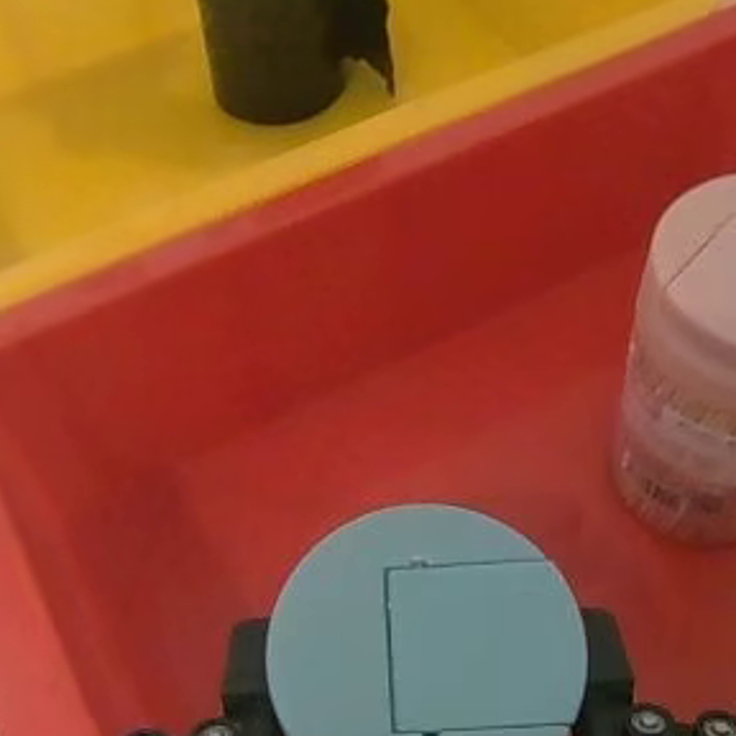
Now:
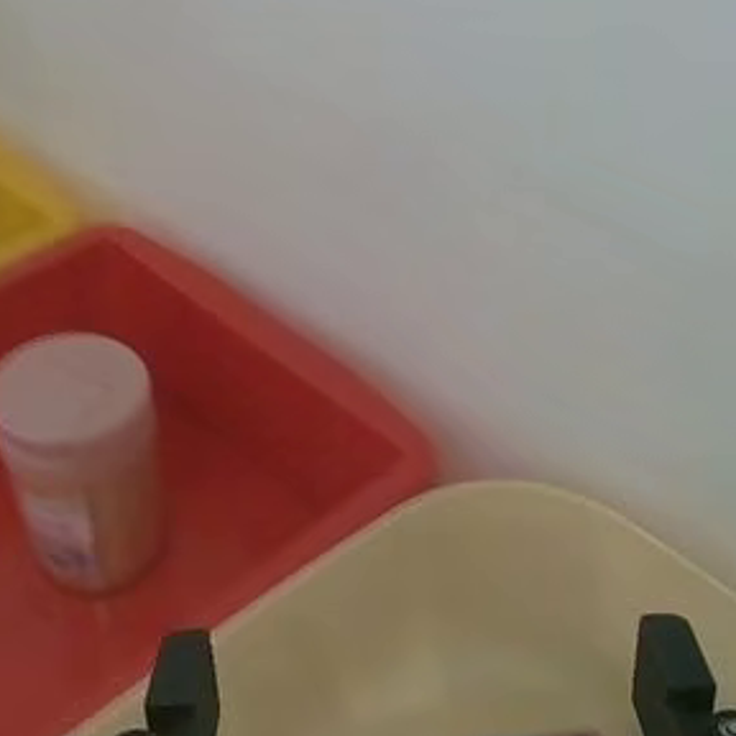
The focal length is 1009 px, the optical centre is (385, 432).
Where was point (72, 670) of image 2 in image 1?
[660, 656]
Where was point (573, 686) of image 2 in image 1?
out of view
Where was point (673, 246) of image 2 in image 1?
out of view
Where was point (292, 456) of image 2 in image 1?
out of view
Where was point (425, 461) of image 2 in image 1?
out of view
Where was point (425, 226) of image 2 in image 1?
out of view
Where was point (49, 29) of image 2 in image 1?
out of view
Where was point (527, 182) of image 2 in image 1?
out of view
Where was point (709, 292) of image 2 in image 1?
out of view
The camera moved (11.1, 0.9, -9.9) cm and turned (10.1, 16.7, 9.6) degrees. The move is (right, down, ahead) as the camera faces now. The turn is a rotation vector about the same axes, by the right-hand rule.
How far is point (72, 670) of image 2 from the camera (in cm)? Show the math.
Same point in image 1: (660, 656)
Lens distortion: small
Without the rotation = (660, 656) rotated by (-10.1, -16.7, -9.6) degrees = (415, 813)
Shift in x = 415 − 72 = 343 px
Pixels from centre = 415 − 385 = 30 px
Depth = (focal length × move right − pixels from centre × move ahead) ÷ shift = (1009 × 11.1 − 30 × (-9.9)) ÷ 343 = (11199.9 − (-297)) ÷ 343 = 11496.9 ÷ 343 = 33.5 cm
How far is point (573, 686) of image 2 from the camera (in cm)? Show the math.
Same point in image 1: out of view, so can't triangulate
Depth ≈ 33.1 cm
